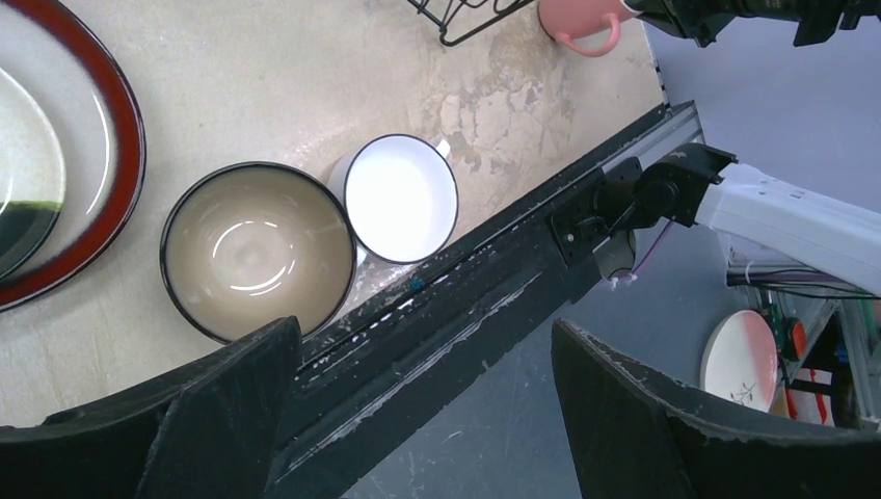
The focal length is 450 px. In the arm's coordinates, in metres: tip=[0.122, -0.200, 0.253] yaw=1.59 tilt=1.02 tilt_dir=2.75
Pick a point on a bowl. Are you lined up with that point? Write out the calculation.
Bowl: pixel (258, 265)
Spot straight below the gripper: (265, 297)
Error right in the picture ≈ -0.007 m
Error up in the picture ≈ 0.025 m
Picture right, in the arm's axes = (cos(yaw), sin(yaw)) = (cos(1.59), sin(1.59)) = (-0.019, 1.000)
Picture up, in the arm's axes = (-sin(yaw), cos(yaw)) = (-1.000, -0.019)
Move = error right · picture right + error up · picture up = -0.007 · (-0.019, 1.000) + 0.025 · (-1.000, -0.019) = (-0.025, -0.007) m
Goal = tip + move = (0.122, -0.200) + (-0.025, -0.007) = (0.097, -0.207) m
Length of the move = √((-0.025)² + (-0.007)²) = 0.026 m
Lined up (within 0.02 m)? 0.026 ≥ 0.02, so no
